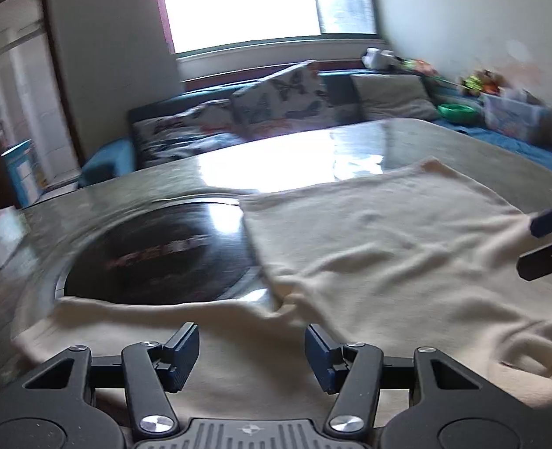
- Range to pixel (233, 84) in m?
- Approximately 2.05 meters.
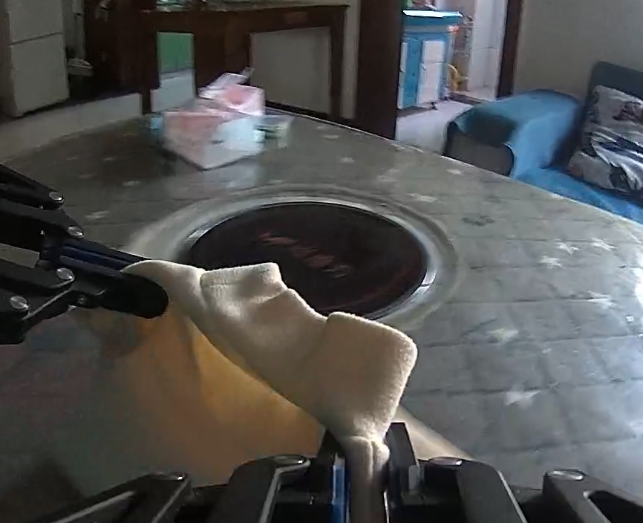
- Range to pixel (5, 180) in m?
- Approximately 0.25 meters.
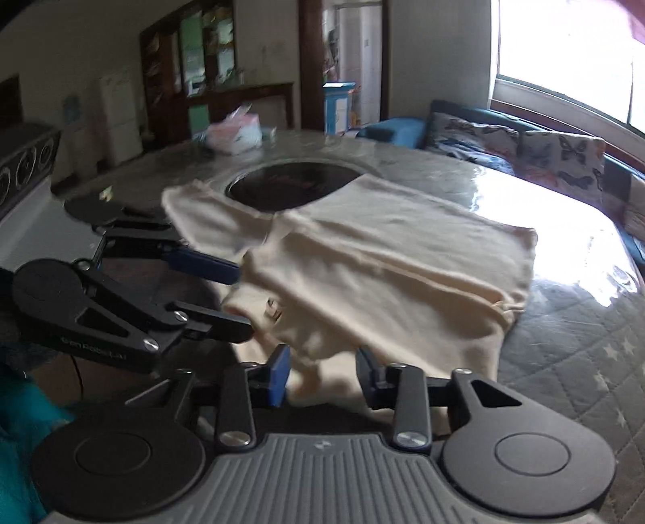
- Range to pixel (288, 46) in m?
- Approximately 2.06 meters.
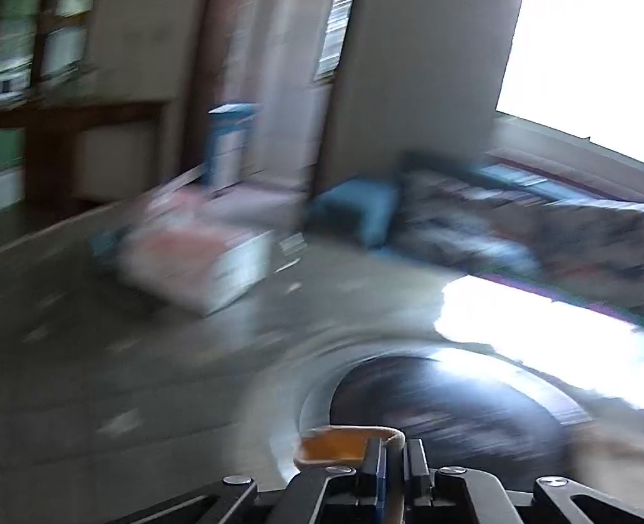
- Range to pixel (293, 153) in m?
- Approximately 4.43 meters.
